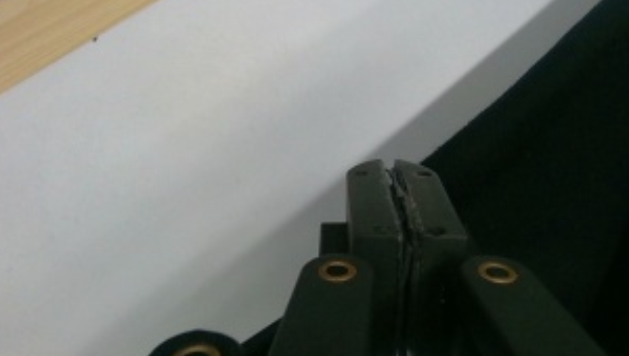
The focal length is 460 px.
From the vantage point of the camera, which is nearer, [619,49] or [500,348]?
[500,348]

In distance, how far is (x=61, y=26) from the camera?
30.6 centimetres

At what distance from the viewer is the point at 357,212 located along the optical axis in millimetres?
92

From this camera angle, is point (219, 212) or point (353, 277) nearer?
point (353, 277)

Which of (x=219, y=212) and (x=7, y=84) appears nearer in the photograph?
(x=219, y=212)

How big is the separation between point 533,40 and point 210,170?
7.63 inches

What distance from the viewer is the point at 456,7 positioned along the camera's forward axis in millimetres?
268

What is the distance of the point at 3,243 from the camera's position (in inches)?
8.66

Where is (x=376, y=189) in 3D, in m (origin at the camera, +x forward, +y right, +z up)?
(0.105, 0.015, -0.003)

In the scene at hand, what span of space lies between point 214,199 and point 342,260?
15.4cm

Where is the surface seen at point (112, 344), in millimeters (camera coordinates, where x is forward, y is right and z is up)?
(198, -84, -70)

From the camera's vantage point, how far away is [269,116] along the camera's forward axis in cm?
24.1

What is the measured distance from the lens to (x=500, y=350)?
5.9 centimetres

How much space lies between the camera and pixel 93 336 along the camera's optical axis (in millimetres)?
200

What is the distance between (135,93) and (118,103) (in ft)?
0.033

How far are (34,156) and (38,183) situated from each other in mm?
16

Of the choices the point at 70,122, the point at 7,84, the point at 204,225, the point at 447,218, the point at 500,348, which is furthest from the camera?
the point at 7,84

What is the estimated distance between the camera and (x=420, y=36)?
0.259 meters

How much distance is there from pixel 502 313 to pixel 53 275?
208mm

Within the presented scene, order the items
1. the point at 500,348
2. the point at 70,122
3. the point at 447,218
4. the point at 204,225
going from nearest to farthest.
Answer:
the point at 500,348
the point at 447,218
the point at 204,225
the point at 70,122

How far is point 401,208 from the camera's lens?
3.80 inches

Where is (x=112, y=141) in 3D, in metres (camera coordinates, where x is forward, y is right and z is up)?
(0.240, -0.103, 0.019)

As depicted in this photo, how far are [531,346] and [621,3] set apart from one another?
26.1cm
